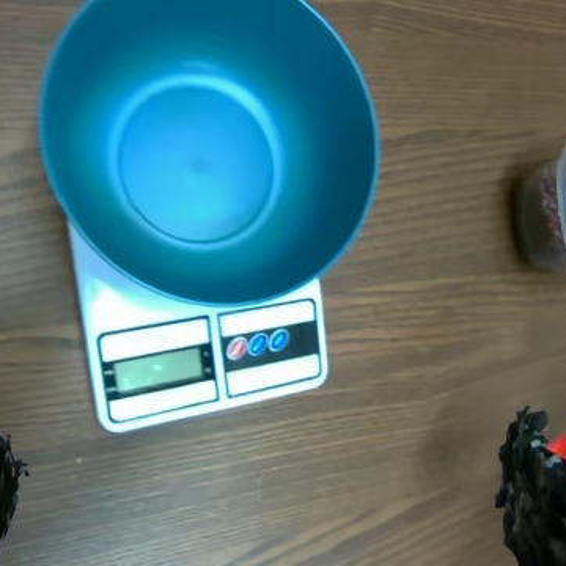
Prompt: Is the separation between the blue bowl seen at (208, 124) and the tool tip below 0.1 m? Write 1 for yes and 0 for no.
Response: 0

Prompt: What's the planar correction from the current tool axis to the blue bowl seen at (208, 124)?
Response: left: 0.034 m / up: 0.023 m

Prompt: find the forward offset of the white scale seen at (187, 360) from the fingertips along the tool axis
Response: 0.194 m

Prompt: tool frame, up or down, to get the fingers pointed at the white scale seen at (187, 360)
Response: down

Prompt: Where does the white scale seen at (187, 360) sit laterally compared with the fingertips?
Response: left: 0.048 m

